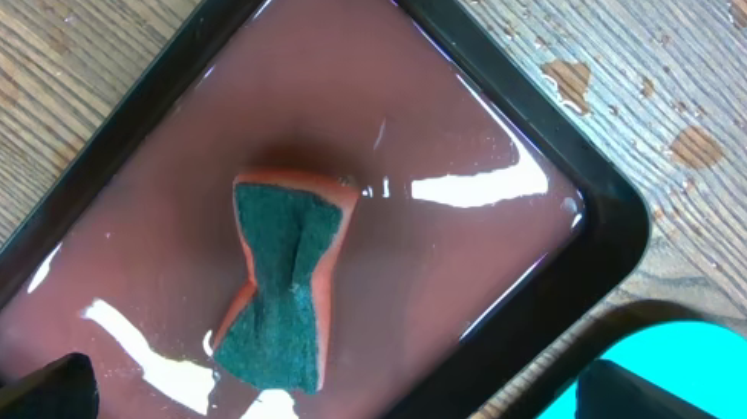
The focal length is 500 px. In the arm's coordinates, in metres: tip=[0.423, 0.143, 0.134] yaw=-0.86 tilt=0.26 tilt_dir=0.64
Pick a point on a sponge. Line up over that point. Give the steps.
Sponge: at (294, 204)
Spot straight below the gripper: (331, 238)
Error right in the image ≈ -0.015 m
Error up in the image ≈ 0.014 m
Image right, in the arm's axes = (cos(yaw), sin(yaw)) = (cos(-0.86), sin(-0.86)) = (0.652, -0.758)
Image up, in the arm's axes = (-sin(yaw), cos(yaw)) = (0.758, 0.652)
Move = error right * image right + error up * image up = -0.015 * (0.652, -0.758) + 0.014 * (0.758, 0.652) = (0.001, 0.020) m
Target = tip + move = (0.423, 0.143) + (0.001, 0.020) = (0.424, 0.163) m
Distance to move = sqrt(0.001^2 + 0.020^2) = 0.02002 m
Lined up before moving (within 0.02 m)? 0.02002 >= 0.02, so no
